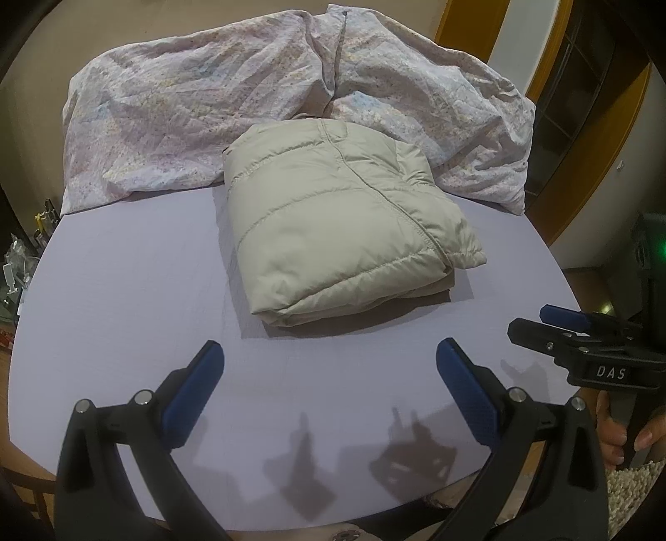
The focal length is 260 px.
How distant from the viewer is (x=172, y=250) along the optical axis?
0.304m

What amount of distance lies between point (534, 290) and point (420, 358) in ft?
1.115

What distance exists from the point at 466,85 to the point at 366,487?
0.674 metres

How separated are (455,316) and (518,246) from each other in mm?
325

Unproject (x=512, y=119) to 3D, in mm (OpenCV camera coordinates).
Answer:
(448, -379, 431)

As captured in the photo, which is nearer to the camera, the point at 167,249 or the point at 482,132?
the point at 167,249

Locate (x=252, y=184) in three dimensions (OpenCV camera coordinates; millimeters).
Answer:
(-91, -100, 272)

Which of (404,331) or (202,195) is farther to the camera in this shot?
(202,195)

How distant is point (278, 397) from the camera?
0.230m

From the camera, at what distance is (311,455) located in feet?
0.656

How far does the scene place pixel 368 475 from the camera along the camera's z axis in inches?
7.64

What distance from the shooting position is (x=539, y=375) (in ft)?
0.950

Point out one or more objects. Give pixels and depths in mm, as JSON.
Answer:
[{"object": "beige padded jacket", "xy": [341, 225], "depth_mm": 235}, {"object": "lavender sheet", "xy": [125, 312], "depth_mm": 236}, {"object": "crumpled flowered duvet", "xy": [175, 108], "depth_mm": 296}]

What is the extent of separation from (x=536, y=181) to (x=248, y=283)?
1636 millimetres

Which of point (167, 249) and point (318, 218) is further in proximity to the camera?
point (167, 249)

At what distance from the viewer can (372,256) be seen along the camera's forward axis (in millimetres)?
228

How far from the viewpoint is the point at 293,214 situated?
24.3 centimetres

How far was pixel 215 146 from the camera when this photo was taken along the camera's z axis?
0.364 meters
